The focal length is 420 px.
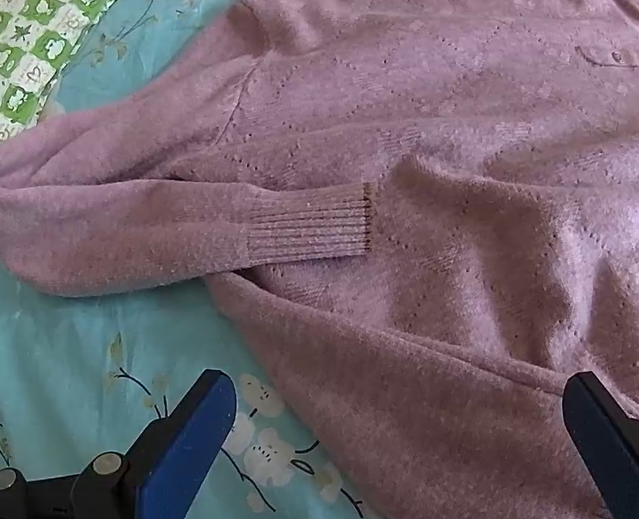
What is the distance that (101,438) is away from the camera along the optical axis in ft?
0.71

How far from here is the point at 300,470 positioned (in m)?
0.19

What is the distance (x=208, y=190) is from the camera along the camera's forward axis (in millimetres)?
243

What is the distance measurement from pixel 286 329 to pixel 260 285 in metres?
0.04

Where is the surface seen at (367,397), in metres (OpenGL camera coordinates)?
(0.020, -0.061, -0.181)

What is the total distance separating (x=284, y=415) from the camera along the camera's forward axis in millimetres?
202

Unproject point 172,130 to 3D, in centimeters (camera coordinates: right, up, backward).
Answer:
(-10.3, 8.6, -26.9)

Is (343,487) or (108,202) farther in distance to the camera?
(108,202)

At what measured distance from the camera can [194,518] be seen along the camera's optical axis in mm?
185

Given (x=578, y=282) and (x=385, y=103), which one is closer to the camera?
(x=578, y=282)

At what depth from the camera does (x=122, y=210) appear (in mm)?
250

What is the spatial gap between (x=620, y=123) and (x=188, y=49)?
36.1 cm

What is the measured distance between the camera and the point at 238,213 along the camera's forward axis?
231mm

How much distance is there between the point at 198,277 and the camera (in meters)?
0.25

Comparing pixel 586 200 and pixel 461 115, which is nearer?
pixel 586 200

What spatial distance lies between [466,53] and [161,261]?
0.25 meters

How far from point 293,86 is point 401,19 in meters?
0.11

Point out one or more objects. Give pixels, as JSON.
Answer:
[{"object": "turquoise floral quilt", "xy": [29, 356]}]
